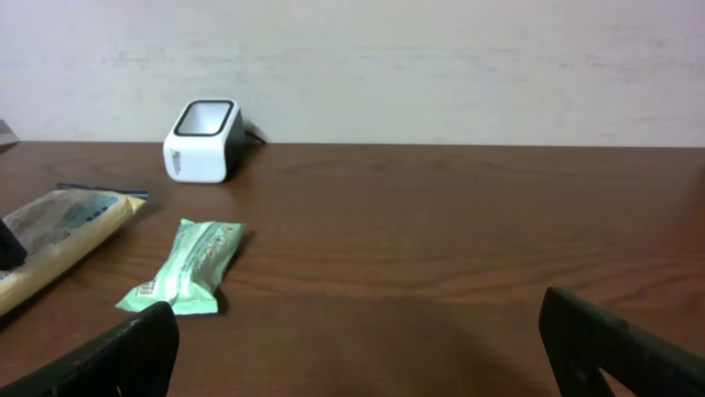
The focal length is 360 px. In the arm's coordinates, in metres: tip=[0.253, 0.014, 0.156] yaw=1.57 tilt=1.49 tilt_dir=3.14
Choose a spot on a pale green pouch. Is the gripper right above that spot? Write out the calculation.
Pale green pouch: pixel (187, 280)
Going straight down, the gripper lands: below the picture
Error right in the picture ≈ -0.131 m
Error up in the picture ≈ 0.150 m
Picture right, in the arm's axes = (cos(yaw), sin(yaw)) = (cos(1.57), sin(1.57)) = (0.001, 1.000)
Picture up, in the arm's axes = (-sin(yaw), cos(yaw)) = (-1.000, 0.001)
Move = error right * picture right + error up * picture up = -0.131 * (0.001, 1.000) + 0.150 * (-1.000, 0.001) = (-0.150, -0.131) m
New position = tip + move = (0.253, 0.014) + (-0.150, -0.131) = (0.103, -0.117) m
Distance to move = sqrt((-0.150)^2 + (-0.131)^2) = 0.199 m
Lined up (within 0.02 m)? 0.199 >= 0.02, so no
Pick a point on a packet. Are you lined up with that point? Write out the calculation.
Packet: pixel (60, 226)
Going straight down, the gripper lands: below the picture
Error right in the picture ≈ -0.290 m
Error up in the picture ≈ 0.226 m
Picture right, in the arm's axes = (cos(yaw), sin(yaw)) = (cos(1.57), sin(1.57)) = (0.001, 1.000)
Picture up, in the arm's axes = (-sin(yaw), cos(yaw)) = (-1.000, 0.001)
Move = error right * picture right + error up * picture up = -0.290 * (0.001, 1.000) + 0.226 * (-1.000, 0.001) = (-0.226, -0.290) m
New position = tip + move = (0.253, 0.014) + (-0.226, -0.290) = (0.027, -0.276) m
Distance to move = sqrt((-0.226)^2 + (-0.290)^2) = 0.368 m
Lined up (within 0.02 m)? 0.368 >= 0.02, so no
